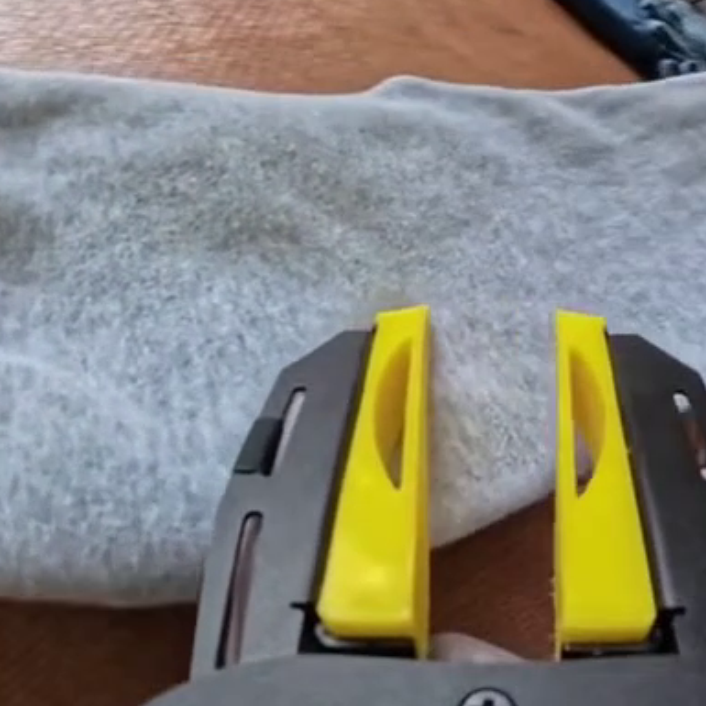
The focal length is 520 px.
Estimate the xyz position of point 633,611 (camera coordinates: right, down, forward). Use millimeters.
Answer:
(36, 37, 59)

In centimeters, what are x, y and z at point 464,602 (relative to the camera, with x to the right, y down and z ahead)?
(4.4, 11.0, 21.0)

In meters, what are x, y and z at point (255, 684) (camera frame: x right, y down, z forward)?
(-0.014, 0.039, 0.056)

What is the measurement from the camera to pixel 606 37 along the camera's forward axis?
0.70 m

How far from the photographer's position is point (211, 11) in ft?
1.18

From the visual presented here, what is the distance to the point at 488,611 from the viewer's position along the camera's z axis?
0.21 meters

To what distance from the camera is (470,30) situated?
1.680ft

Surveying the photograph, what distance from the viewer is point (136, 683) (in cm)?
15.9

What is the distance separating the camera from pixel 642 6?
0.72m

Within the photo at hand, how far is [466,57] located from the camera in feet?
1.55

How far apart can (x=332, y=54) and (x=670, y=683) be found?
0.45 meters

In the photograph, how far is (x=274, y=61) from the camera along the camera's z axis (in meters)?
0.35

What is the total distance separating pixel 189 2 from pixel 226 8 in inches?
1.23

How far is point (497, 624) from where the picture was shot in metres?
0.21
